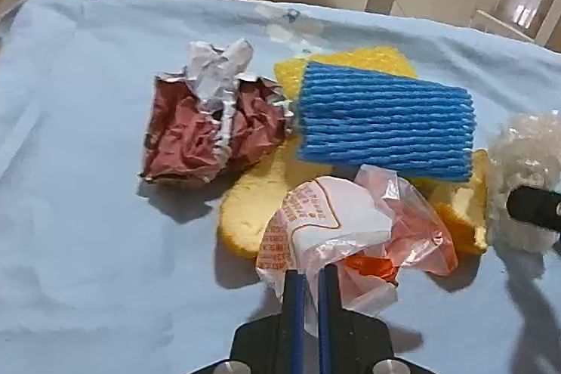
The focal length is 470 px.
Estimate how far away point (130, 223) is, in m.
0.20
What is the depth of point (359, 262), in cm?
14.9
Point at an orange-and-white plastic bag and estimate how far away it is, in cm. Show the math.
Position in the image: (372, 224)
Opposite edges: (312, 180), (384, 307)
Size in the image = √((384 − 312)² + (307 − 180)²) = 146 px
True size ≈ 5.0 cm
Depth = focal length × true size / size in the image = 470 × 5.0 / 146 = 16.1 cm
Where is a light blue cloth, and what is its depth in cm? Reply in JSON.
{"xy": [66, 282], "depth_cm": 16.7}
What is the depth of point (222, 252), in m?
0.20
